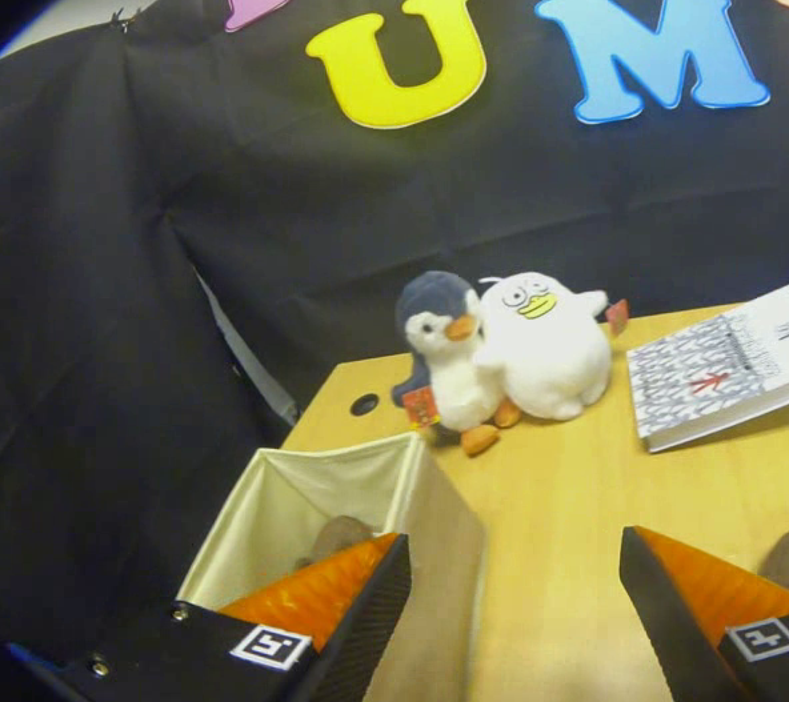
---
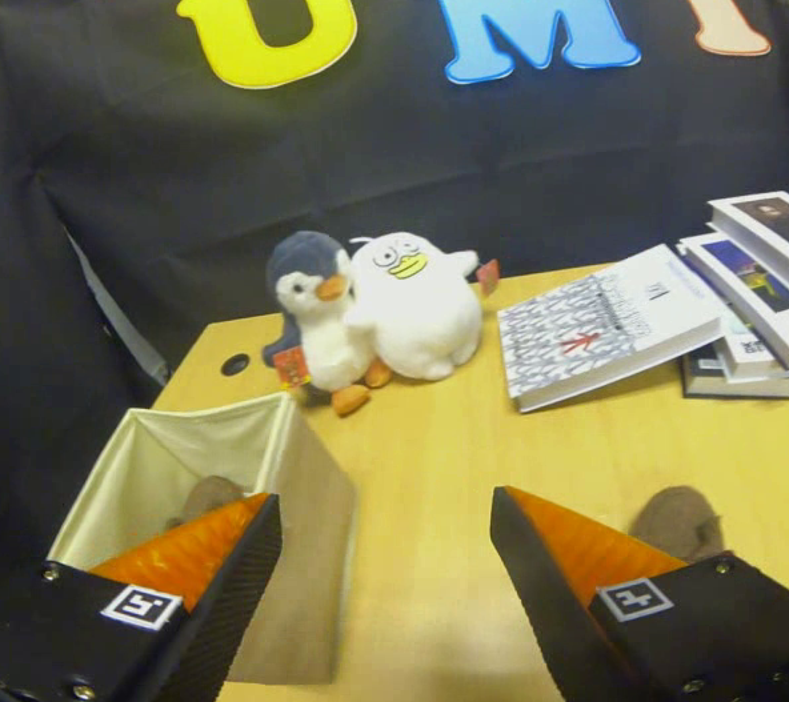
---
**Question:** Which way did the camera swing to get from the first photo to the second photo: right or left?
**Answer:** Right.

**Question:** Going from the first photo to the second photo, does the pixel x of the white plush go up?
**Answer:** No.

